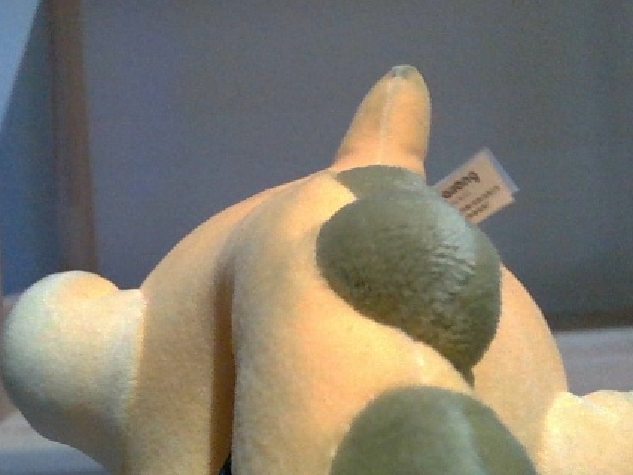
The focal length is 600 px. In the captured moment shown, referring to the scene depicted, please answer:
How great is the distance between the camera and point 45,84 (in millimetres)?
566

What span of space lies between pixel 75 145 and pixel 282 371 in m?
0.561

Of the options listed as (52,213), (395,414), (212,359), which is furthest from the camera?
(52,213)

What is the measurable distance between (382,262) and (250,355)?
21 millimetres

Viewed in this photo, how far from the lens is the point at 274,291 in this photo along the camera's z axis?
3.13 inches

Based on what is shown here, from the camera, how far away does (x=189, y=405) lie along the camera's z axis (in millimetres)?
119

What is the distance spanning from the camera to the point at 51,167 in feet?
1.872

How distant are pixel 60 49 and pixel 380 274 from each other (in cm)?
57.9

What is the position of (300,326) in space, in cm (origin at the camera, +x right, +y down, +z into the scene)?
(-0.2, 1.1, 7.3)

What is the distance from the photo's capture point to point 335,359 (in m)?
0.068

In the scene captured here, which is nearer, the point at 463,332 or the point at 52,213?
the point at 463,332

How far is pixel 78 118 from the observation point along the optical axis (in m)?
0.576

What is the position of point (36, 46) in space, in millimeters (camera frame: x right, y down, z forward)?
(-270, -184, 547)

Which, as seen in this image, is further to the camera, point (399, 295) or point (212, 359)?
point (212, 359)

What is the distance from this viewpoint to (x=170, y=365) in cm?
12.5

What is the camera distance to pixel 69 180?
1.851ft

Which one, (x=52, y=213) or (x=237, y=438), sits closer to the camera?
(x=237, y=438)

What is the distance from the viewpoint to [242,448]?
0.233 ft

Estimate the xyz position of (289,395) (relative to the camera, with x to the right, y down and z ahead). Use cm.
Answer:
(-0.3, 1.8, 6.8)

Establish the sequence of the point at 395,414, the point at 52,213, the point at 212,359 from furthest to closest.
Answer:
1. the point at 52,213
2. the point at 212,359
3. the point at 395,414

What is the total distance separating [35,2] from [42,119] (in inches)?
4.36
